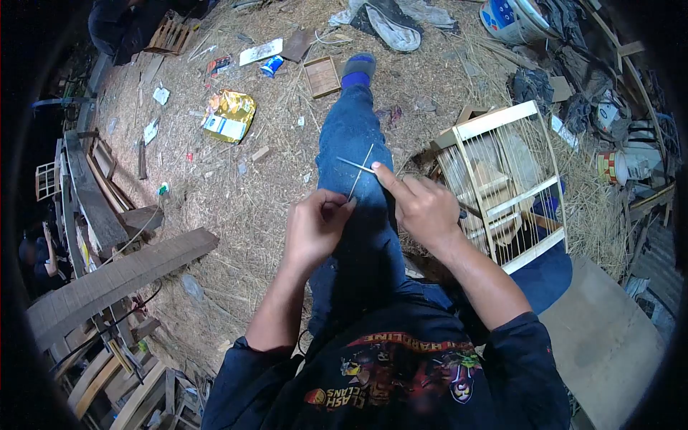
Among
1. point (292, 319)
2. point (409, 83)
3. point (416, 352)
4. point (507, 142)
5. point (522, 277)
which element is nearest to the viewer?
point (416, 352)

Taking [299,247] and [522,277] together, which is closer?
[299,247]

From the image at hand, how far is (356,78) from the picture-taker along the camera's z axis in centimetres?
61.1

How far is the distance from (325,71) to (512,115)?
2.269 ft

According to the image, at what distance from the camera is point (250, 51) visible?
0.700m

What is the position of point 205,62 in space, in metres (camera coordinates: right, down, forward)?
(-0.783, -0.845, 0.743)

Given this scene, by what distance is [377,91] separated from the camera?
0.723 meters

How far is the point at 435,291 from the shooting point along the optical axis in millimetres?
505

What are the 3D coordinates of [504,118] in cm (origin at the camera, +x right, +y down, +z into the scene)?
(27.4, -18.5, 29.6)

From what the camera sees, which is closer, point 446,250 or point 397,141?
point 446,250

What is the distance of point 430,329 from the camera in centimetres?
35.0

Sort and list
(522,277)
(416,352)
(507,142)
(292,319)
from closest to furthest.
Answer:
1. (416,352)
2. (292,319)
3. (522,277)
4. (507,142)

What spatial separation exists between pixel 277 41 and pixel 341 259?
938mm

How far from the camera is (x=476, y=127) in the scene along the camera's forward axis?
312 mm

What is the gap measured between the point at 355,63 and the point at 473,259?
2.416 ft

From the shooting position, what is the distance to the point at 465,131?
317 mm

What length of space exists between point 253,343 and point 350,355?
0.177 meters

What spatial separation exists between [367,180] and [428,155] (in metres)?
0.467

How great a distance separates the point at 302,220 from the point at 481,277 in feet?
0.924

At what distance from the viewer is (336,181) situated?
345 millimetres

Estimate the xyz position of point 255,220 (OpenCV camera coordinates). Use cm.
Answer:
(-40.2, -0.4, 85.9)

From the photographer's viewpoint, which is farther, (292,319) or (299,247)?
(292,319)

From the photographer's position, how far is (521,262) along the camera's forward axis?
13.80 inches
